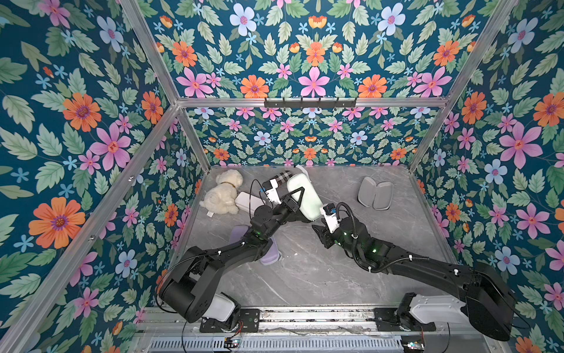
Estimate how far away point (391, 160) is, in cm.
124.4
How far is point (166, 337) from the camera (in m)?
0.725
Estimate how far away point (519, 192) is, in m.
0.672
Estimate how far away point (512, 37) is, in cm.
69.3
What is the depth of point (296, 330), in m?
0.741
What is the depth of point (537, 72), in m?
0.613
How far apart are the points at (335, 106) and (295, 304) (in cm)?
81.7
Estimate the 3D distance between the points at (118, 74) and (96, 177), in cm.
33.2
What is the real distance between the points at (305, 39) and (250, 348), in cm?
107.5
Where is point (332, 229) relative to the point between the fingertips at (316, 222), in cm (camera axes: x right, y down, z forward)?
4.4, 0.7, -9.4
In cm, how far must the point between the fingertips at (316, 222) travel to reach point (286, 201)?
16.7
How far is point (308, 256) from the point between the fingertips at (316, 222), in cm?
19.5
